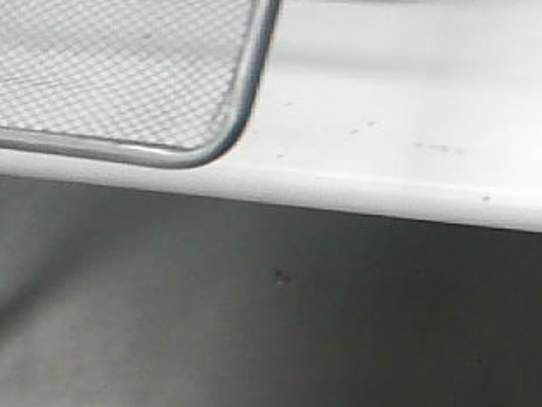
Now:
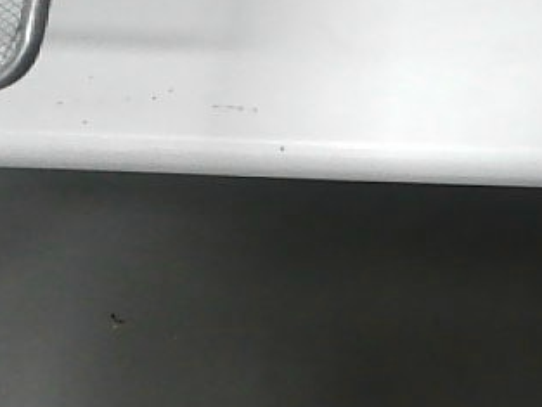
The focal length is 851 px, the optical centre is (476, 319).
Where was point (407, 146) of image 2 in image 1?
out of view
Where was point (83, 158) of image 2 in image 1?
[276, 193]
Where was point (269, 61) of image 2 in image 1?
[479, 94]
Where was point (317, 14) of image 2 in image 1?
[537, 40]
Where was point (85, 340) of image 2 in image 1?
[249, 295]
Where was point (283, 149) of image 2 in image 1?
[488, 199]
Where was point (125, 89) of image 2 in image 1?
[323, 118]
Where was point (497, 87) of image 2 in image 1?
out of view
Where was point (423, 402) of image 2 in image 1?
out of view
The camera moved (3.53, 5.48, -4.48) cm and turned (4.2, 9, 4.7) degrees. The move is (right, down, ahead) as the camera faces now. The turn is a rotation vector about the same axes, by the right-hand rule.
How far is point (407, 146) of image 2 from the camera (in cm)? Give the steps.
Same point in image 1: out of view, so can't triangulate
Depth: about 37.9 cm
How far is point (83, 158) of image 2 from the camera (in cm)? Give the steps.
Same point in image 1: (276, 193)
Lens distortion: small
With the camera's turn undone = (276, 193) rotated by (-4.2, -9, -4.7) degrees = (123, 274)
Disparity in y = 274 - 158 = 116 px
Pixels from centre = 274 - 319 = -45 px
Depth = (focal length * move down - pixels from centre * move ahead) / disparity = (851 * 5.48 - (-45) * (-4.48)) / 116 = (4663.48 - 201.6) / 116 = 4461.88 / 116 = 38.5 cm
